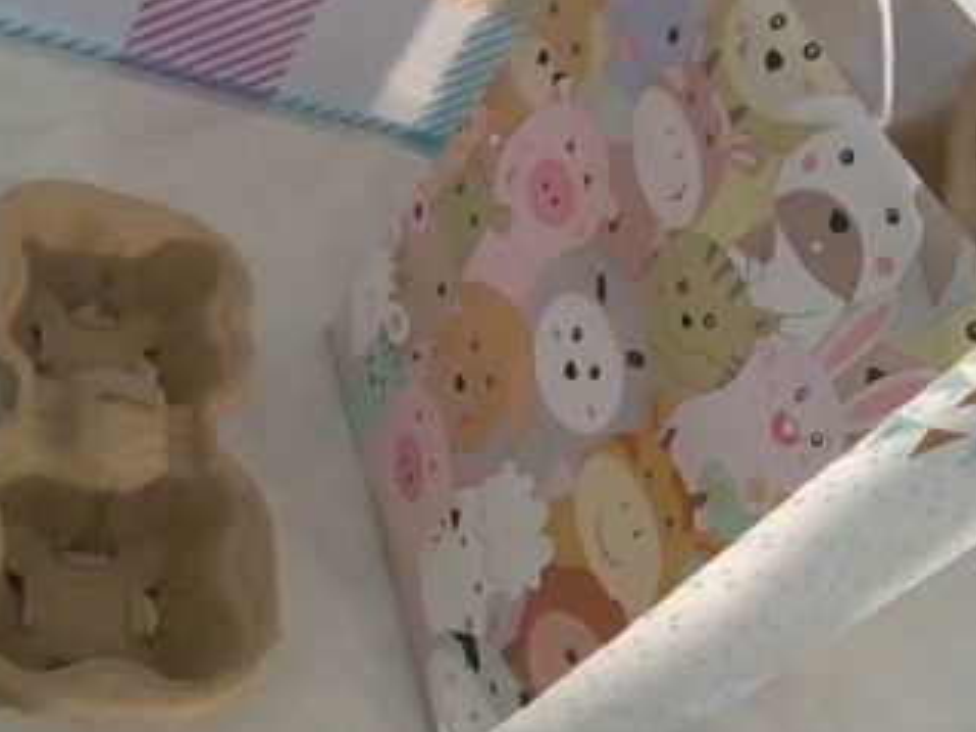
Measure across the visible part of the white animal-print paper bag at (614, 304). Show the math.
Actual span ≈ 22.9 cm
Edges: (460, 129), (880, 604)
Span in pixels = √((880 - 460)² + (604 - 129)²) = 634 px
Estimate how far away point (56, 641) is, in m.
0.39
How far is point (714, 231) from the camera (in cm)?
35.3
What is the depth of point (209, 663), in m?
0.38
